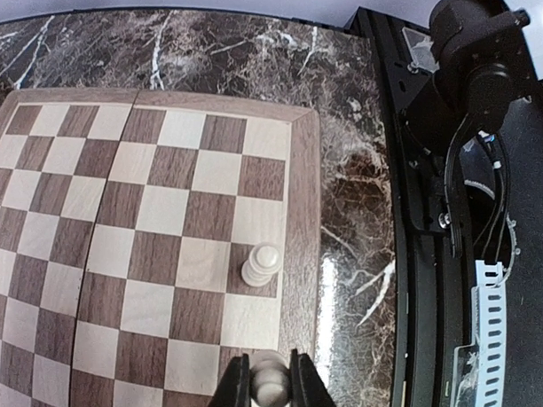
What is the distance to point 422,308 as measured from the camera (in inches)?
8.11

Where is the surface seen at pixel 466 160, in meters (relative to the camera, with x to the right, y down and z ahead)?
(0.198, -0.044, 0.264)

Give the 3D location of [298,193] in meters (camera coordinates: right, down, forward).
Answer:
(0.018, -0.006, 0.199)

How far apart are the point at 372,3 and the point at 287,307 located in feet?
1.315

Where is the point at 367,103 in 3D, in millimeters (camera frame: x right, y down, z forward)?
(93, -97, 274)

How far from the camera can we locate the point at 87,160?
18.4 centimetres

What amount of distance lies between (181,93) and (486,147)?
0.964 feet

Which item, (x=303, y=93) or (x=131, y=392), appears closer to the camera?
(x=131, y=392)

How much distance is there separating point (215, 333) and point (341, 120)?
202mm

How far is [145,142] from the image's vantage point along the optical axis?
0.643 ft

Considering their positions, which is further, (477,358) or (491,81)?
(477,358)

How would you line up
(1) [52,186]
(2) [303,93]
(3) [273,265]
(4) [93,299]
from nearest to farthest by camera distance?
1. (3) [273,265]
2. (4) [93,299]
3. (1) [52,186]
4. (2) [303,93]

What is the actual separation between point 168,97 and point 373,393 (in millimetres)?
265

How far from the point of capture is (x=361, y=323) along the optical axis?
0.197 m

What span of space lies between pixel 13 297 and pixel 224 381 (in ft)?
0.563

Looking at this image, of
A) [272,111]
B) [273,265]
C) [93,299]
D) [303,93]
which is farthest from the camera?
[303,93]

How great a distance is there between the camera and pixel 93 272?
0.521ft

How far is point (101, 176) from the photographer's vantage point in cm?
18.2

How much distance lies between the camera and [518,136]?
11.91 inches

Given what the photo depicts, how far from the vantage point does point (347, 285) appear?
0.206 meters

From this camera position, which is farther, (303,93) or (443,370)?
(303,93)

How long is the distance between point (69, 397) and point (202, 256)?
12.5cm

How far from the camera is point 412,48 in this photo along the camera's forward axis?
0.326m
